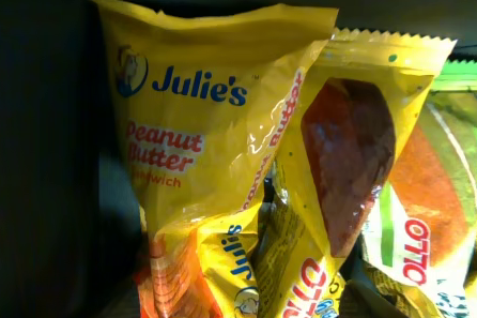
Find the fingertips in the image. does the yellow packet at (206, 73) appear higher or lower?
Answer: higher
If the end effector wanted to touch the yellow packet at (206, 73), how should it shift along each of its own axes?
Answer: left by 0.6 cm, up by 5.8 cm, forward by 1.2 cm
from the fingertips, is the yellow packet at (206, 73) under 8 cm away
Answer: yep
